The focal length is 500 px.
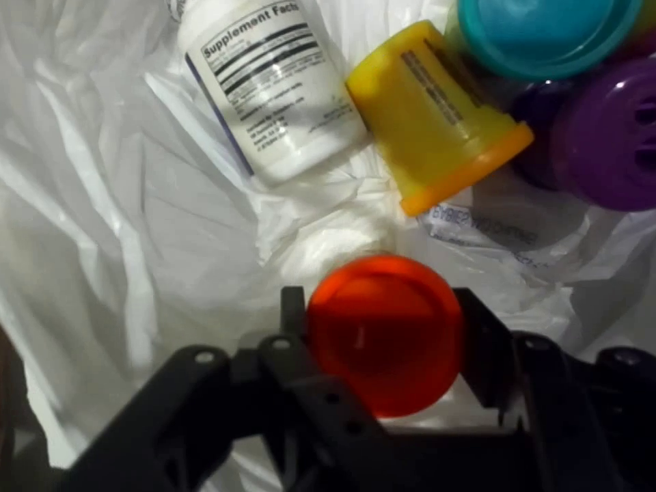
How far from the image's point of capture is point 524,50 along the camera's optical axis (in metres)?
0.15

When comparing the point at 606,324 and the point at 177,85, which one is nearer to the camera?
the point at 177,85

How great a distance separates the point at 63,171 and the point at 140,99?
7.5cm

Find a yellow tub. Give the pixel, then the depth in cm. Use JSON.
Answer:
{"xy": [428, 110], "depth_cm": 16.9}

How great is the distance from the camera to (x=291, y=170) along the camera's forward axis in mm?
167

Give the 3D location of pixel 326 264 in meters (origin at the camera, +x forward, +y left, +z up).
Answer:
(0.211, 0.001, -0.008)

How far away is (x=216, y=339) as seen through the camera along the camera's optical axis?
205mm

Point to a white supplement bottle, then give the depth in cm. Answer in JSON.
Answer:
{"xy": [274, 96], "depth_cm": 16.1}

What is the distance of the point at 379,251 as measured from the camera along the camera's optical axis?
210 millimetres

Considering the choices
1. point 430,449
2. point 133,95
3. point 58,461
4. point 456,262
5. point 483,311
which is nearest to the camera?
point 430,449

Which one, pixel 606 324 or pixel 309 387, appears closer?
pixel 309 387

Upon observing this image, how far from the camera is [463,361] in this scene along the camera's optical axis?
154mm

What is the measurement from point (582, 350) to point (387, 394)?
0.11m

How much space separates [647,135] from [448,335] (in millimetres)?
82

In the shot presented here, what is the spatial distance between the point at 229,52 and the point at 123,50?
0.06m

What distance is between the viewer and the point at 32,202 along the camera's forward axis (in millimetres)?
121

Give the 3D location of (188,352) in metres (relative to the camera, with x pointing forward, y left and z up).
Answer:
(0.116, 0.033, -0.025)

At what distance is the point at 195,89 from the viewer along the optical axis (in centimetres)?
19.6

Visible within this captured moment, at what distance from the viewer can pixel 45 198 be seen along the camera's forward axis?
0.404 feet
